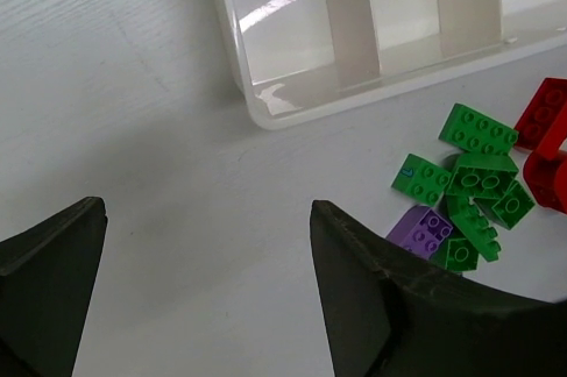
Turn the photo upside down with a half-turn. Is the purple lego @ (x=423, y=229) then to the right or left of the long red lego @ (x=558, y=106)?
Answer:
right
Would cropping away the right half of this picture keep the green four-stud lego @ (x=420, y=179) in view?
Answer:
no
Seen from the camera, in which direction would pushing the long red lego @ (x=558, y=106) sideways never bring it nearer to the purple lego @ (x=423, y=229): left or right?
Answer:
right
